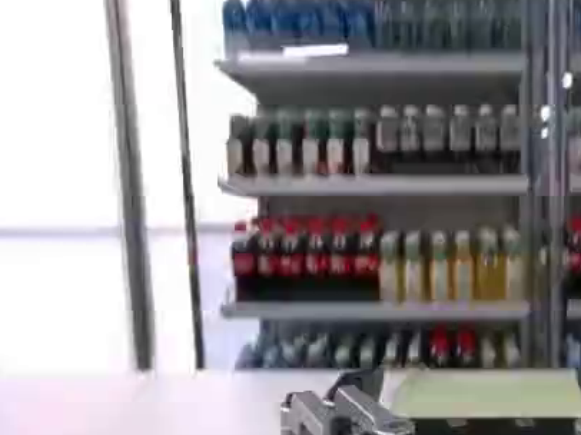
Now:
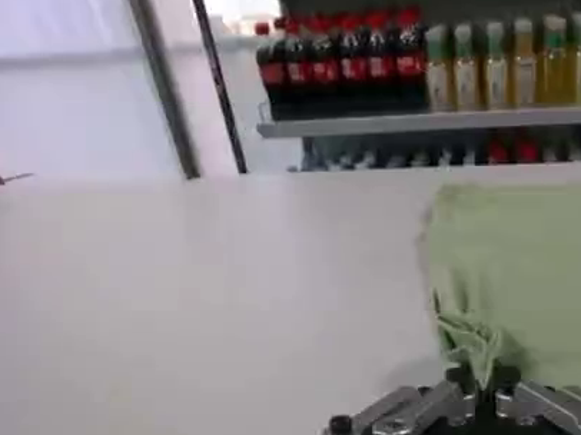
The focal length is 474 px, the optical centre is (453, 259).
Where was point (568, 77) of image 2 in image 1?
[500, 281]
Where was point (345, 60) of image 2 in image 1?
[309, 257]
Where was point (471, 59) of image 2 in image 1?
[418, 262]
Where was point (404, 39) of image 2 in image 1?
[362, 242]
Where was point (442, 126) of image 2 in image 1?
[392, 316]
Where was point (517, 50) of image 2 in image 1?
[457, 257]
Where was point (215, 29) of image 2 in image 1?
[196, 218]
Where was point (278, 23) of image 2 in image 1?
[254, 222]
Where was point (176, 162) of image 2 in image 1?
[129, 331]
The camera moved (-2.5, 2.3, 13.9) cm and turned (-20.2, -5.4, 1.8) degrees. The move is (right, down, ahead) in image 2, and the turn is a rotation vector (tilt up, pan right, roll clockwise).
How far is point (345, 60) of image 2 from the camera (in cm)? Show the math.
Same point in image 1: (309, 257)
Lens distortion: small
Without the rotation = (309, 257) rotated by (20.2, 5.4, -1.8) degrees = (347, 89)
Shift in y = 89 - 60 = 29 px
Pixels from centre = 89 - 259 = -170 px
Depth = (focal length × move down - pixels from centre × move ahead) / shift = (474 × 2.3 - (-170) × 13.9) / 29 = (1090.2 - (-2363)) / 29 = 3453.2 / 29 = 119.1 cm
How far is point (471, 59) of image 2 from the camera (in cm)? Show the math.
Same point in image 1: (418, 262)
Lens distortion: small
Without the rotation = (418, 262) rotated by (20.2, 5.4, -1.8) degrees = (460, 89)
Shift in y = 89 - 59 = 30 px
Pixels from centre = 89 - 259 = -170 px
Depth = (focal length × move down - pixels from centre × move ahead) / shift = (474 × 2.3 - (-170) × 13.9) / 30 = (1090.2 - (-2363)) / 30 = 3453.2 / 30 = 115.1 cm
